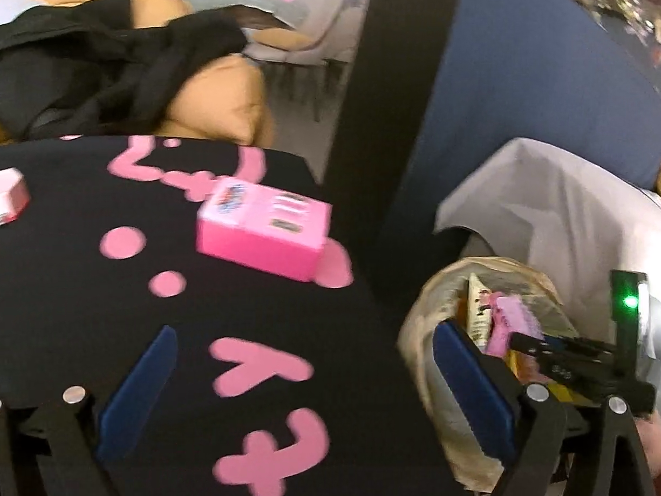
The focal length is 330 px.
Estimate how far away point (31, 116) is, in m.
0.392
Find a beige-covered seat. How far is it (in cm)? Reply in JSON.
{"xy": [220, 102], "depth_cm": 48.2}
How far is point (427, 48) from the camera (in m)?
0.405
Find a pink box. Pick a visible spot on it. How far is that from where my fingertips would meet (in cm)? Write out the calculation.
Where the fingertips would meet: at (302, 323), depth: about 13.1 cm
Pink box: at (259, 226), depth: about 27.7 cm
Ahead = object depth - fingertip depth = 27.7 - 13.1 = 14.6 cm
Right of the fingertips: about -3.6 cm
Down from the fingertips: about -4.3 cm
Distance = sqrt(ahead^2 + right^2 + down^2) = sqrt(14.6^2 + (-3.6)^2 + (-4.3)^2) = 15.6 cm
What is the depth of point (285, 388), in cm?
21.5
